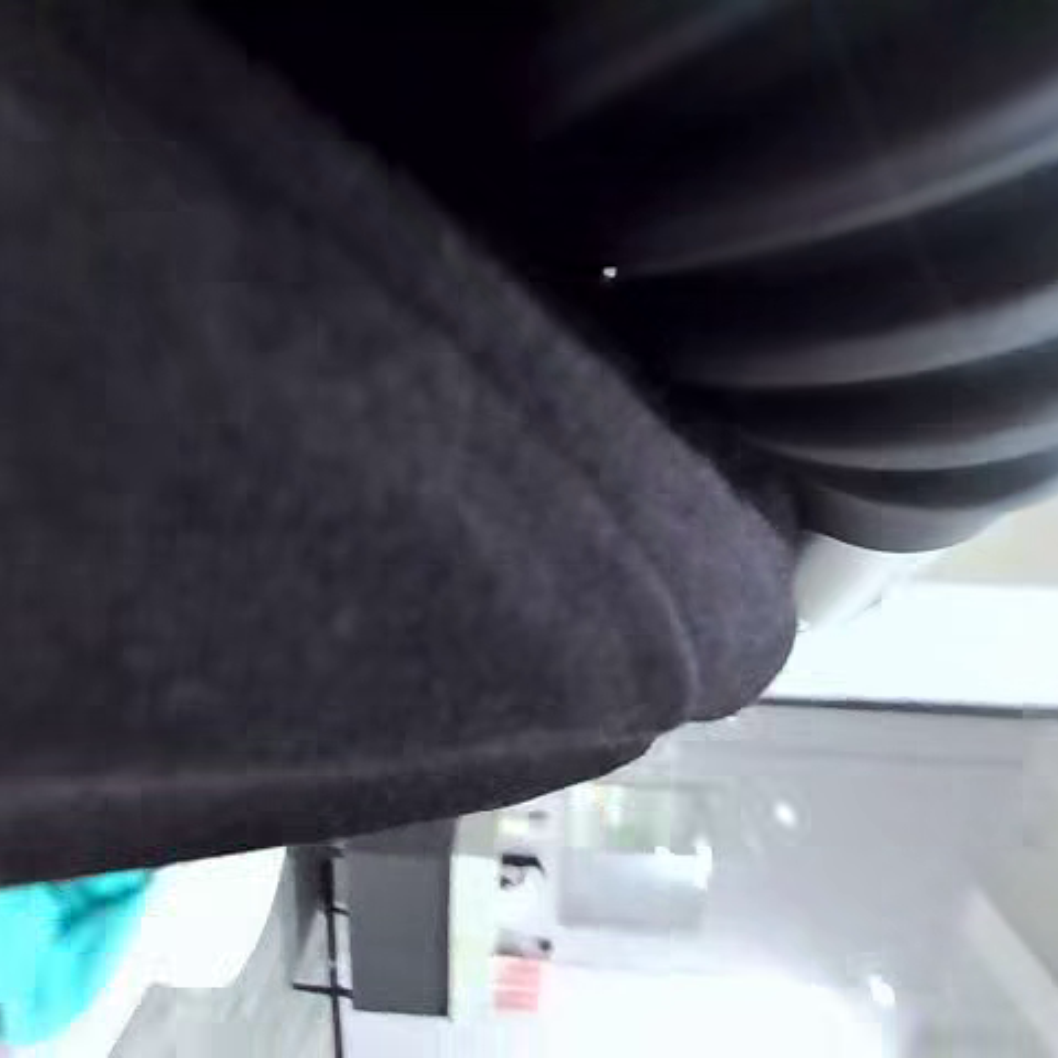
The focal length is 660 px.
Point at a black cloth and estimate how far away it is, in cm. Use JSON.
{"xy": [247, 530], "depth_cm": 6.0}
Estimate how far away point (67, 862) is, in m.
0.067
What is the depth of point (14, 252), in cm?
4.7
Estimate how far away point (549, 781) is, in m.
0.091
